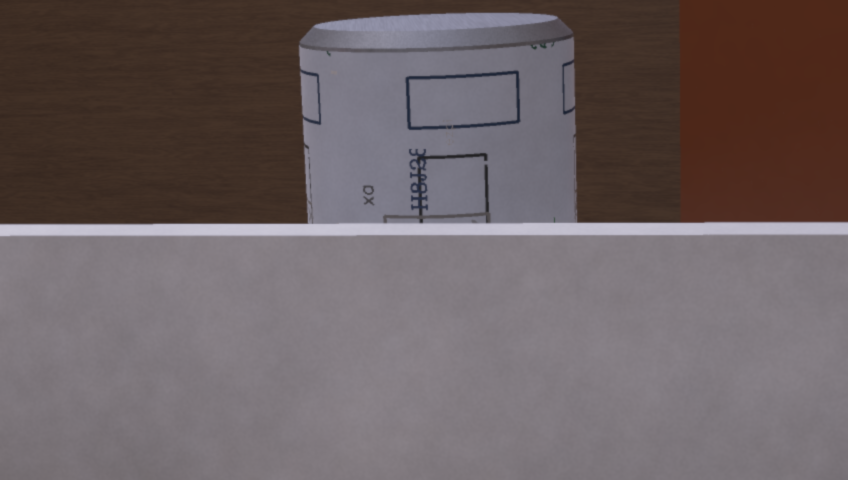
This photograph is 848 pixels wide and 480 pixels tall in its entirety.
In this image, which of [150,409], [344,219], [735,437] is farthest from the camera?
[344,219]

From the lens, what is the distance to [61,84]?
3.522 m

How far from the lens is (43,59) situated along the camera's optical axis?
3.521 metres

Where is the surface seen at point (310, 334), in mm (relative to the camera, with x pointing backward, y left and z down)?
(-337, 24, 20)

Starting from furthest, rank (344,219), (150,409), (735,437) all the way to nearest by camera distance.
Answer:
(344,219) > (150,409) > (735,437)

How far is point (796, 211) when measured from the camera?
1485mm

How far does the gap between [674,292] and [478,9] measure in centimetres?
296.9

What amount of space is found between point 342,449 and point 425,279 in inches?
1.63

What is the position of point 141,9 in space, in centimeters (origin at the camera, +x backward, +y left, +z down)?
(-343.9, 59.9, -48.9)

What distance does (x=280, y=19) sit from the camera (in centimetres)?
336.4

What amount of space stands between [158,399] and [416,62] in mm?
112

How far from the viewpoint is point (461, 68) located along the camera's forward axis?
404mm

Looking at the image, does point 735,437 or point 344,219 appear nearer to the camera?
point 735,437

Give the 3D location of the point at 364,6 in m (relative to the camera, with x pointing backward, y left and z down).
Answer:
(-3.312, 0.122, -0.477)

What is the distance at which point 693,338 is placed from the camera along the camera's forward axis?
0.323m

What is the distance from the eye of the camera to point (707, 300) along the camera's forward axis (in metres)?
0.321

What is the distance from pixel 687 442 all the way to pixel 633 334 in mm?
25

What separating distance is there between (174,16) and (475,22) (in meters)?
3.071

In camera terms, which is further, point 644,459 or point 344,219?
point 344,219

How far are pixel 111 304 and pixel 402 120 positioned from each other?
0.324 feet

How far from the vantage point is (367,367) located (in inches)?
13.22

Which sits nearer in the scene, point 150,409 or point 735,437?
point 735,437

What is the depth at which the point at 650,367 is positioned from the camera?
32.5cm
